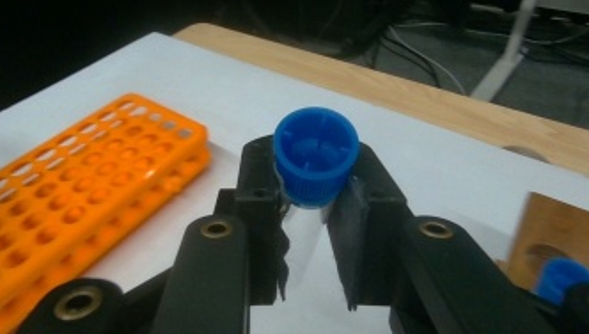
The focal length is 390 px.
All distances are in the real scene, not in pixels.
straight-line distance the spot at (559, 95) to the spot at (430, 251): 169.8 cm
camera range to the spot at (430, 251): 6.6 cm
distance between the spot at (385, 32) and the spot at (357, 103): 160.1 cm
